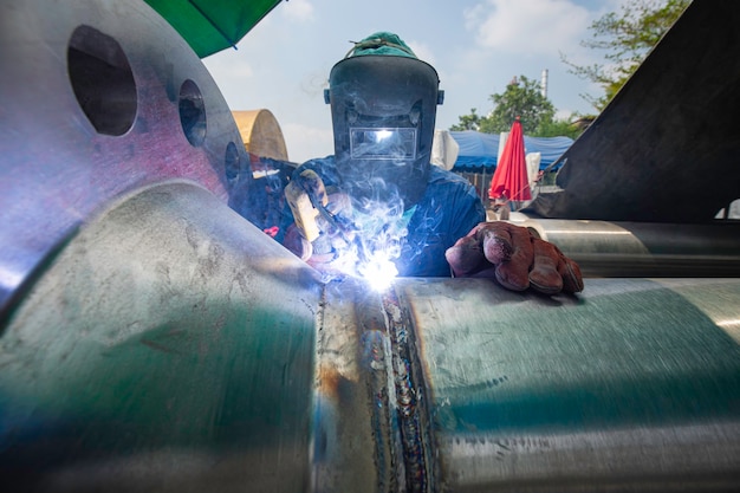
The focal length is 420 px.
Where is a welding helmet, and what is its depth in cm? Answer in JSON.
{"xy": [383, 118], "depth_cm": 78.2}
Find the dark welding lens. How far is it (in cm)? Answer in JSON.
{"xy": [383, 143], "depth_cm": 83.4}
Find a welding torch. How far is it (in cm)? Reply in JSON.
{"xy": [316, 207], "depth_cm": 79.5}
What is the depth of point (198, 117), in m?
0.450
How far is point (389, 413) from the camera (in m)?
0.321
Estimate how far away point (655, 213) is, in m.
0.781
